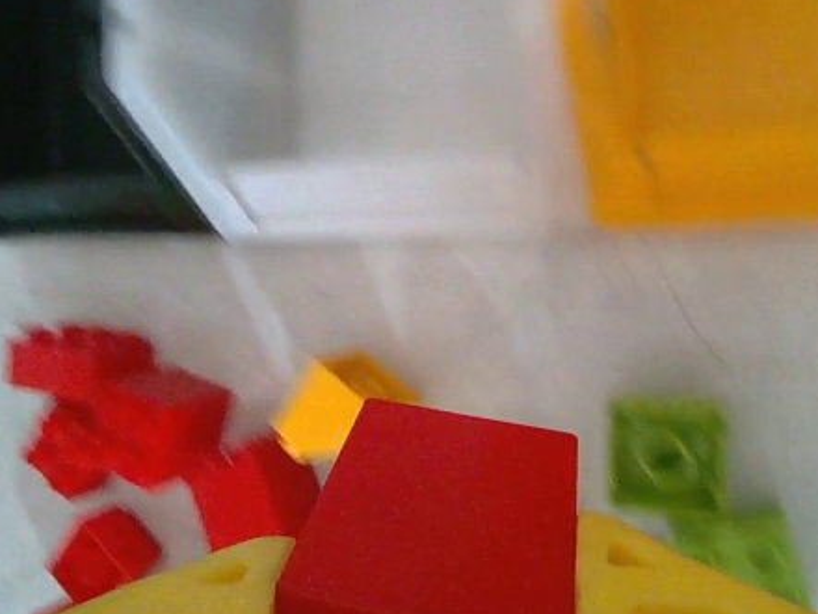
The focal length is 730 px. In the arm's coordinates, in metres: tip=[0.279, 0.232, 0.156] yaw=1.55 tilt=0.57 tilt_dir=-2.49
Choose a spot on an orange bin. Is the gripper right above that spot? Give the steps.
Orange bin: pixel (787, 32)
Where the gripper would land: (417, 570)
Offset right in the image: about 0.056 m
Offset up in the image: about 0.102 m
Image right, in the arm's axes = (cos(yaw), sin(yaw)) = (cos(1.55), sin(1.55)) = (0.021, 1.000)
Image up, in the arm's axes = (-sin(yaw), cos(yaw)) = (-1.000, 0.021)
Move = offset right * image right + offset up * image up = 0.056 * (0.021, 1.000) + 0.102 * (-1.000, 0.021) = (-0.101, 0.058) m
Target = tip + move = (0.279, 0.232) + (-0.101, 0.058) = (0.178, 0.290) m
Distance to move = sqrt((-0.101)^2 + 0.058^2) = 0.116 m
Lined up (within 0.02 m)? 0.116 >= 0.02, so no
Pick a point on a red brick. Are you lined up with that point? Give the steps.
Red brick: pixel (434, 562)
Where the gripper would land: (417, 570)
Offset right in the image: about 0.009 m
Offset up in the image: about 0.008 m
Image right, in the arm's axes = (cos(yaw), sin(yaw)) = (cos(1.55), sin(1.55)) = (0.021, 1.000)
Image up, in the arm's axes = (-sin(yaw), cos(yaw)) = (-1.000, 0.021)
Move = offset right * image right + offset up * image up = 0.009 * (0.021, 1.000) + 0.008 * (-1.000, 0.021) = (-0.008, 0.009) m
Target = tip + move = (0.279, 0.232) + (-0.008, 0.009) = (0.271, 0.241) m
Distance to move = sqrt((-0.008)^2 + 0.009^2) = 0.012 m
Lined up (within 0.02 m)? 0.012 < 0.02, so yes
